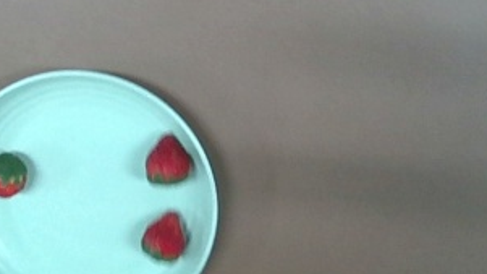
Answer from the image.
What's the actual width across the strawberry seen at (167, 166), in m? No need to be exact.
0.03 metres
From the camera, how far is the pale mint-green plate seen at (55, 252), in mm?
478 millimetres
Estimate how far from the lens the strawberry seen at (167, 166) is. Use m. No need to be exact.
0.43 metres
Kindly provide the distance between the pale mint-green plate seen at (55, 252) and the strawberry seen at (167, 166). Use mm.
118 millimetres
